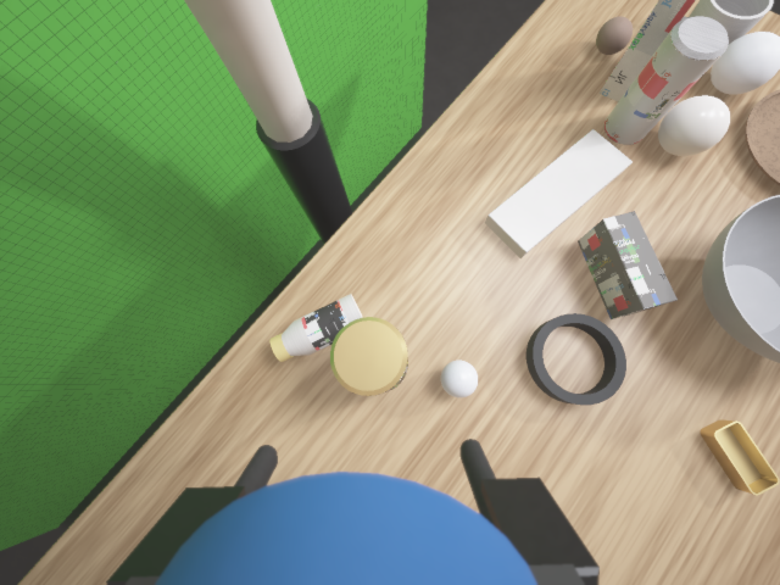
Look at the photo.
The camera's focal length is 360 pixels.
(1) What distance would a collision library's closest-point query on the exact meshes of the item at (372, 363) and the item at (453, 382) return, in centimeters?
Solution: 4
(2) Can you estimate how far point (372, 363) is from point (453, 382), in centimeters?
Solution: 11
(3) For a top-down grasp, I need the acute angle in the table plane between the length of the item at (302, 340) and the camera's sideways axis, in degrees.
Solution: 26
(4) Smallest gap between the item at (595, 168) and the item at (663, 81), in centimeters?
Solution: 2
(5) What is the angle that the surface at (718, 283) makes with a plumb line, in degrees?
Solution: 9
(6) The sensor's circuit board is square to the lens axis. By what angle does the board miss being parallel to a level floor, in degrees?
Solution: 15
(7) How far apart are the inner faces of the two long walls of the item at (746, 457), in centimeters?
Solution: 3
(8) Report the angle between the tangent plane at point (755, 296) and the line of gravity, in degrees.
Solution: 90
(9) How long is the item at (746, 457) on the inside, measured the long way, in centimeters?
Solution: 6
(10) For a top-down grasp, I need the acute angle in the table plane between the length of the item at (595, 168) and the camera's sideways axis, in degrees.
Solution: 40
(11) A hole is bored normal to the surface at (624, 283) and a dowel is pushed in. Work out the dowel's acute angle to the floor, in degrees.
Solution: 1
